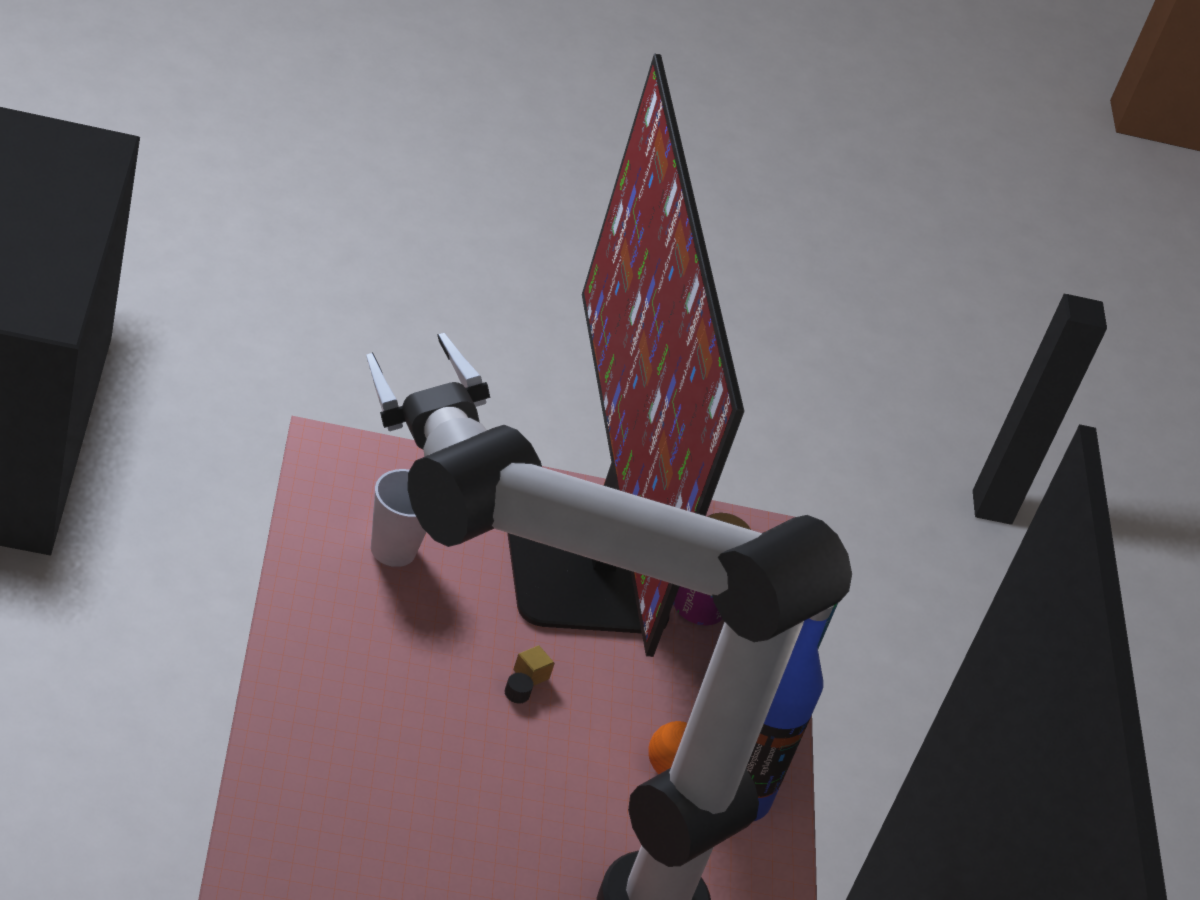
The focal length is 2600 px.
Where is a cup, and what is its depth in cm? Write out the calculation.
Pixel: (394, 521)
Opposite edges: (398, 469), (398, 566)
Size in the image = 566 - 469 = 97 px
Real size ≈ 10.5 cm
Distance from the camera = focal length × real size / size in the image = 2600 × 10.5 / 97 = 281.4 cm
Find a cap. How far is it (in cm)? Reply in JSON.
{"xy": [518, 688], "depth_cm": 270.5}
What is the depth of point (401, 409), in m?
2.430
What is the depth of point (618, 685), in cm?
276.6
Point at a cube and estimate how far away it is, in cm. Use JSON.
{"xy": [534, 664], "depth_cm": 272.1}
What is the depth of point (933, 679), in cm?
416.4
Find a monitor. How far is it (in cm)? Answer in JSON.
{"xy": [645, 378], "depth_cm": 268.5}
